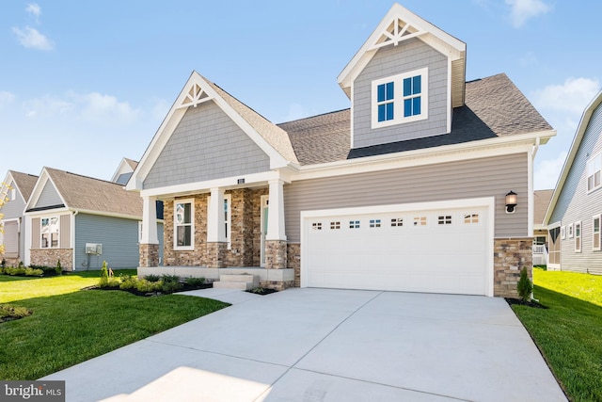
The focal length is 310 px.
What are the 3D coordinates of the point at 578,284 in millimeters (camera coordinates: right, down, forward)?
(9672, 2913, 10852)

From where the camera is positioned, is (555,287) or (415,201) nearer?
(415,201)

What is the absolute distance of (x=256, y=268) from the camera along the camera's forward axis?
33.2 ft

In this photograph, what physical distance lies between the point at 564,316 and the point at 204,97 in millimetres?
11573

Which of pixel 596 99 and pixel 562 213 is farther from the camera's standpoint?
pixel 562 213

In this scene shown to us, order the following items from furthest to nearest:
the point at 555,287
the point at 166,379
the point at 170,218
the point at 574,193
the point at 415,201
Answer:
the point at 574,193, the point at 170,218, the point at 555,287, the point at 415,201, the point at 166,379

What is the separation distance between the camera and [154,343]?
192 inches

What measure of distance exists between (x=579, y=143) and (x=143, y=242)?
2148 centimetres

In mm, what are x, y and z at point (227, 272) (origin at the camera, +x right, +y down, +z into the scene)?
(-2436, 2359, 10289)

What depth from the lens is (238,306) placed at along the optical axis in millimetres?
7156

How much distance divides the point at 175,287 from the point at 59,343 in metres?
4.60

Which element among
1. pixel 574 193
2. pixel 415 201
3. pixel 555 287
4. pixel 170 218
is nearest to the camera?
pixel 415 201

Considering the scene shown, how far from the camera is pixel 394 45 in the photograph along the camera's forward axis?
9430 mm

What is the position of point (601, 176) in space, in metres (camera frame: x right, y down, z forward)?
(12.93, -1.05, 13.41)

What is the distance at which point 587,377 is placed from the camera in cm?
330

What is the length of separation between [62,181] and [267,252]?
1535 centimetres

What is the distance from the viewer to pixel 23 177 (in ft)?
67.7

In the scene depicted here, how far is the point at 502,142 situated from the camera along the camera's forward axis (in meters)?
7.52

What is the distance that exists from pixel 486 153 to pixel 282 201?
5.80m

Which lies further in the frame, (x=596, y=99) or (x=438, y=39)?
(x=596, y=99)

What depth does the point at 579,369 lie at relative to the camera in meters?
3.49

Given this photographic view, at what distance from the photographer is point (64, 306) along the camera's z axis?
7168mm

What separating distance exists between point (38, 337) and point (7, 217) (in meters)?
21.7
